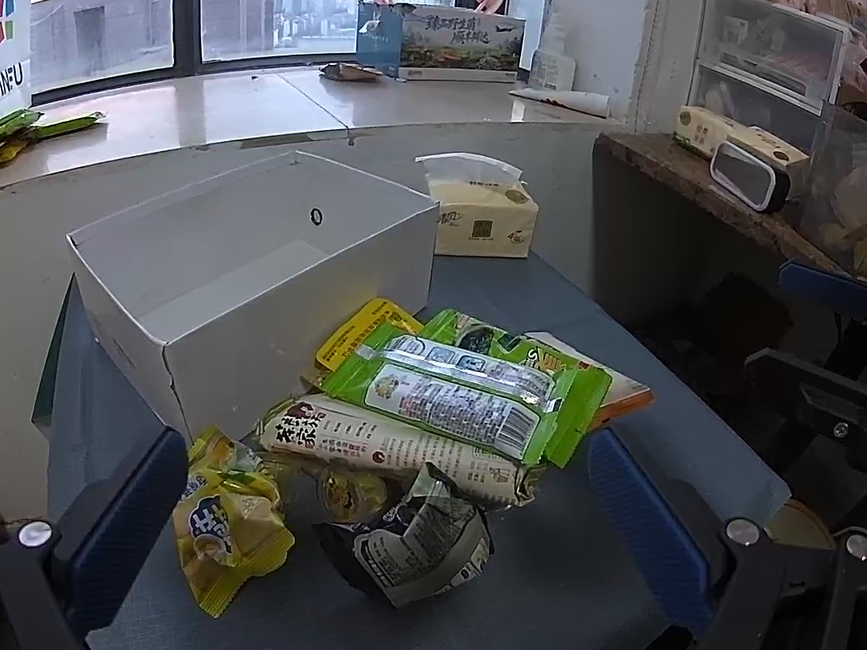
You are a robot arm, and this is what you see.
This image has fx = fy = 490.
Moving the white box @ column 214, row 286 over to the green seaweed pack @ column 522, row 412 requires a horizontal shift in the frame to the right.
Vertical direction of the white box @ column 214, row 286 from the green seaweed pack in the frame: up
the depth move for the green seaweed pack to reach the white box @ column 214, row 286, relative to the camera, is farther
